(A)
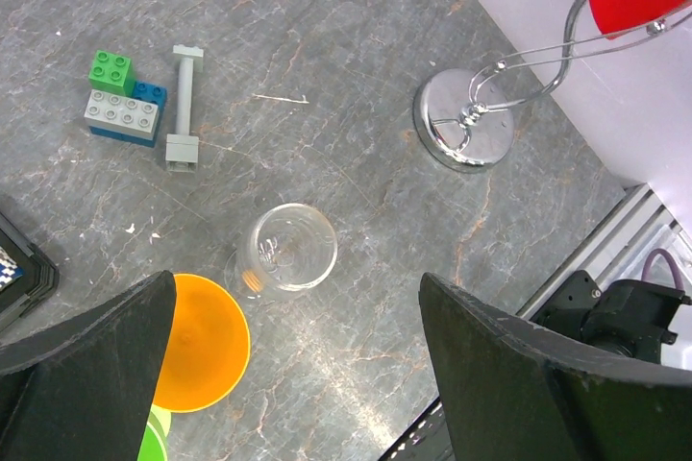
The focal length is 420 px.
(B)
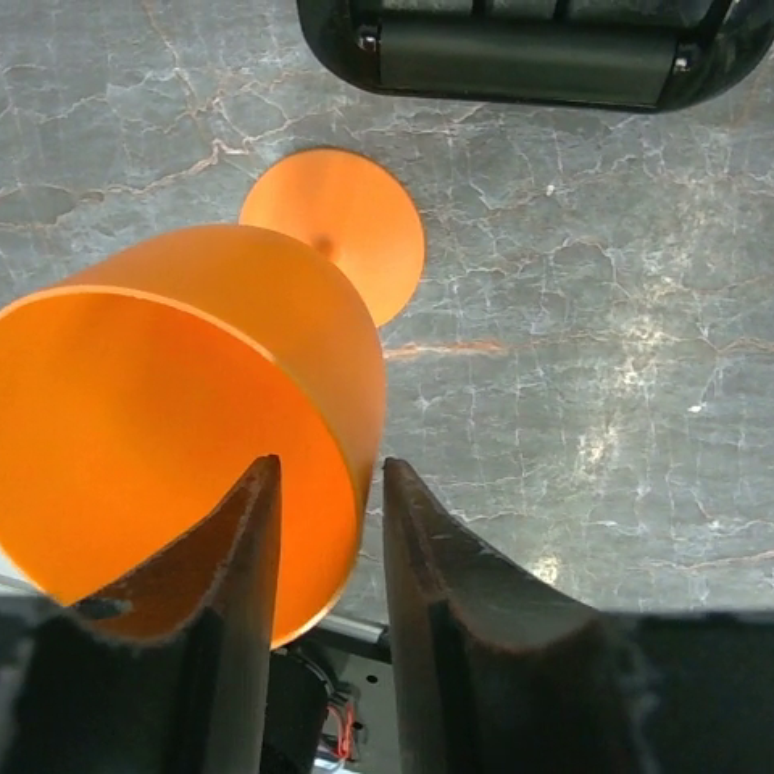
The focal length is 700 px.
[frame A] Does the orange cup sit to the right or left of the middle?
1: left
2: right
1
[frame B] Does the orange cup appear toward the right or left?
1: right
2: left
2
